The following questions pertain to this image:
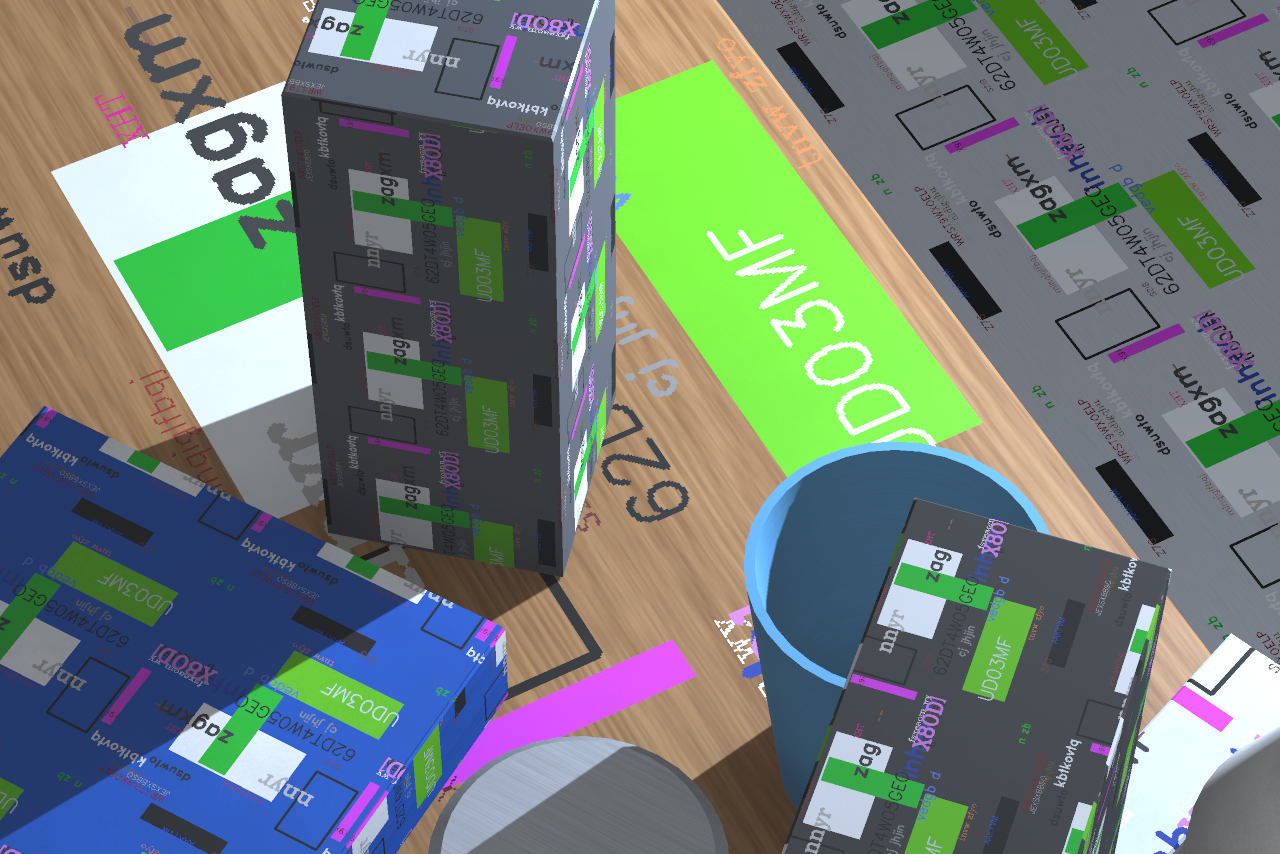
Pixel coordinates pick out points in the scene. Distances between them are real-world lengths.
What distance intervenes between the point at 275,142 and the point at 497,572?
7.53 inches

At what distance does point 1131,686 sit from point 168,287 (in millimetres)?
451

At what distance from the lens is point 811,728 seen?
1.05 metres

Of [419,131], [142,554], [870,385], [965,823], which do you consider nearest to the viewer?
[965,823]

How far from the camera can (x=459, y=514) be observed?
1.14 m

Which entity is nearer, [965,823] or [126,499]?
[965,823]

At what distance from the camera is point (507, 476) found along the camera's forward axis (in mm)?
1122

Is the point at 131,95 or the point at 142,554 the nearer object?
the point at 142,554

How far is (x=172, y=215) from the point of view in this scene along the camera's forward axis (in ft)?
4.09

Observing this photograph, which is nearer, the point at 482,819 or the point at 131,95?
the point at 482,819

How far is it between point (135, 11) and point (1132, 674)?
1.794 ft

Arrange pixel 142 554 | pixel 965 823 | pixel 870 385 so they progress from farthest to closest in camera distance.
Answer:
pixel 870 385
pixel 142 554
pixel 965 823

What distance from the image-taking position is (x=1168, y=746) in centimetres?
103.6

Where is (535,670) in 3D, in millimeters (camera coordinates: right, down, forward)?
(-31, 73, 1138)

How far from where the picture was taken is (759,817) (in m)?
1.11

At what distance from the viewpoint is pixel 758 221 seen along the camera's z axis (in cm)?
124.5

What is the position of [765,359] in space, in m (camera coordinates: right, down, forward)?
(0.040, -0.022, 1.210)

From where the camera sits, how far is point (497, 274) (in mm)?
1048

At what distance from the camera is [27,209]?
124.7cm

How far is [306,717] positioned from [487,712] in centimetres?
6.2

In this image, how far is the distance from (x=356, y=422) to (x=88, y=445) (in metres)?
0.09

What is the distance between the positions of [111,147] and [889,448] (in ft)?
1.09

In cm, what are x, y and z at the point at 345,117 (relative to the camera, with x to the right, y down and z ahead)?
(-7.8, -8.2, 100.9)
